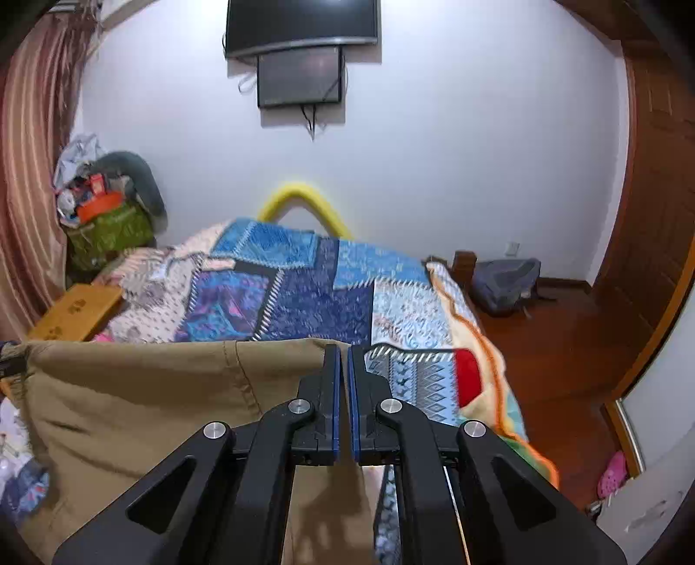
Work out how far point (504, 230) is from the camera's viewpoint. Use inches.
About 53.7 in from the camera.

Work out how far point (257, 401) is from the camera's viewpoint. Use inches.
About 5.8 in from the camera.

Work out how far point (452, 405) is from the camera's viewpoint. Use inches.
About 11.7 in from the camera.

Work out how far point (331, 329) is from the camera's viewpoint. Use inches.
About 17.8 in from the camera.

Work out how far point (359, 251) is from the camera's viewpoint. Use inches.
About 23.1 in from the camera.

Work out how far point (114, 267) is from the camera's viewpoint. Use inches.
About 30.9 in from the camera.

